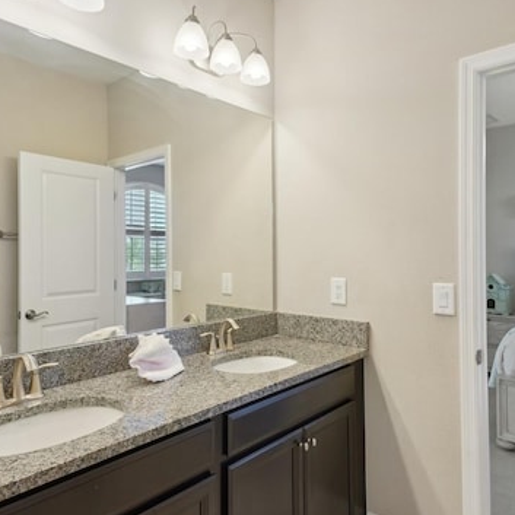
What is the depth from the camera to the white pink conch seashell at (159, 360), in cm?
156.9
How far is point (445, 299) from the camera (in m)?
1.771
